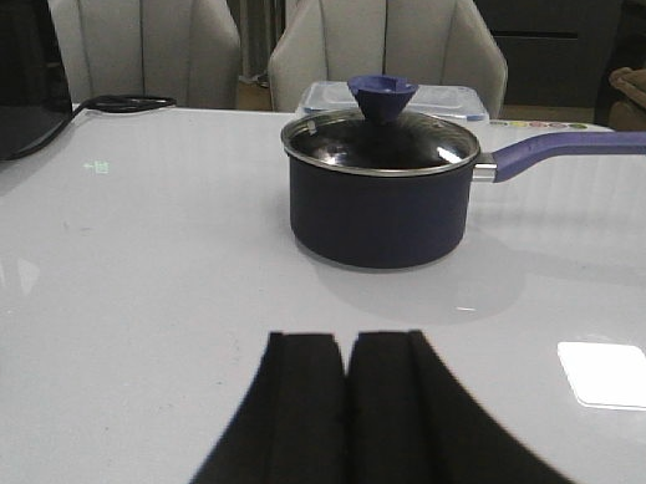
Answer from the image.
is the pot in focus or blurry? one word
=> focused
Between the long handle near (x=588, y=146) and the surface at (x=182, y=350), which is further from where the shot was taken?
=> Farther: the long handle near (x=588, y=146)
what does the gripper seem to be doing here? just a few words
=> possibly approaching a lidded pot
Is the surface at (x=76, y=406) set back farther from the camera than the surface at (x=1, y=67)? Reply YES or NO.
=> NO.
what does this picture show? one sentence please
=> a dark blue pot with a glass lid and a purple-blue handle sits on a glossy white table, with a clear plastic container and light chairs behind it and dark gripper fingers in the foreground.
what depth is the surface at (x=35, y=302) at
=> 45.8 cm.
